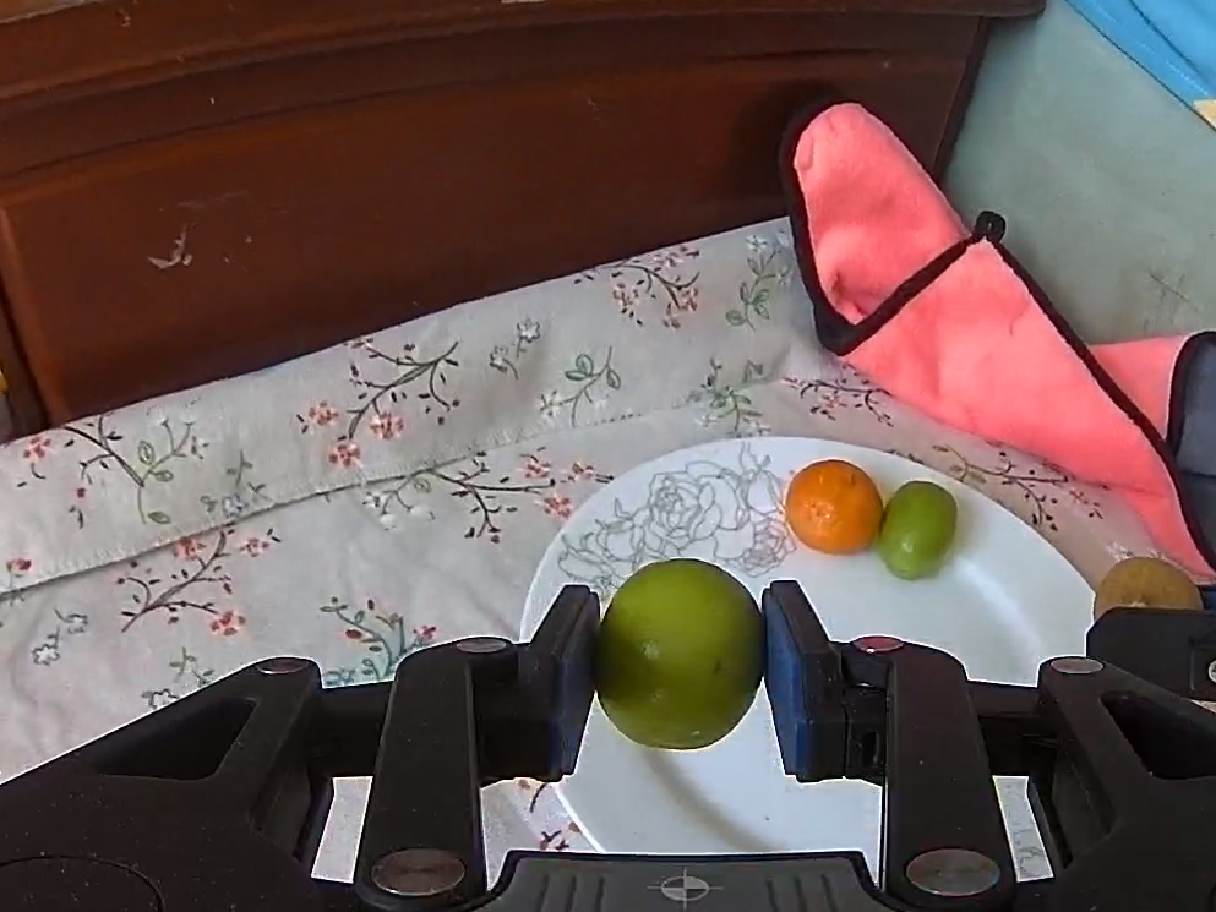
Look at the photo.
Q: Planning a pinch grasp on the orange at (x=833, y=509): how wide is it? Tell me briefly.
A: roughly 3.4 centimeters
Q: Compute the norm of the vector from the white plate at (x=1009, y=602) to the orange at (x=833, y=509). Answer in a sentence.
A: I get 7.6 centimeters.
